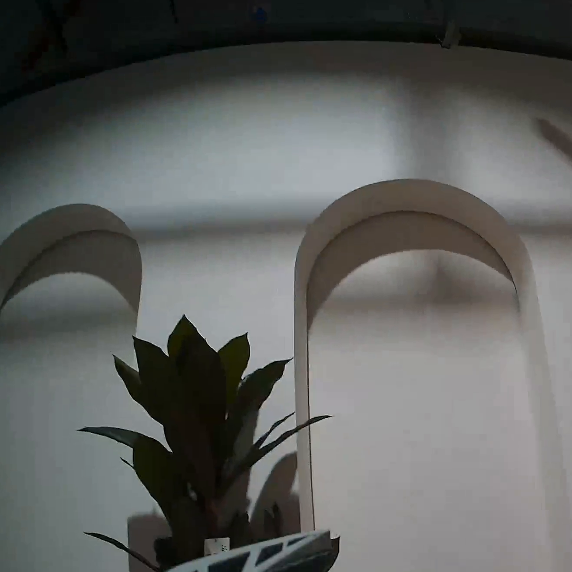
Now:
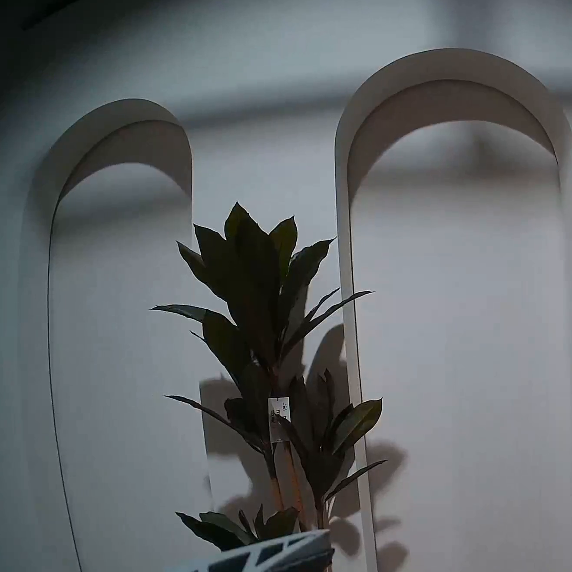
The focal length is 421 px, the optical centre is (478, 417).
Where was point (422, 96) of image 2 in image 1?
[383, 226]
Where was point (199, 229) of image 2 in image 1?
[138, 343]
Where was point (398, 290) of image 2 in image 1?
[357, 414]
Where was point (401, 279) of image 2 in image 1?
[361, 403]
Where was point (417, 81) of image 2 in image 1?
[378, 211]
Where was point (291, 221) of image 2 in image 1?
[243, 338]
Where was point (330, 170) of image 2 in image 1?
[289, 292]
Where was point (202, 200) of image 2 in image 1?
[147, 315]
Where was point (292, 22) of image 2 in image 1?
[254, 142]
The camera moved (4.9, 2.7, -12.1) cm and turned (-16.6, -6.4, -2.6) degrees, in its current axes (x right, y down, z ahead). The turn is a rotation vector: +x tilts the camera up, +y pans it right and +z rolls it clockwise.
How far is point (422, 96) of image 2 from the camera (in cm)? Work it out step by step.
Same point in image 1: (383, 226)
Lens distortion: too large to triangulate
Depth by eye: about 146.9 cm
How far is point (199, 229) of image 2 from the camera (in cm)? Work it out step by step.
Same point in image 1: (138, 343)
Lens distortion: too large to triangulate
Depth by eye: about 91.5 cm
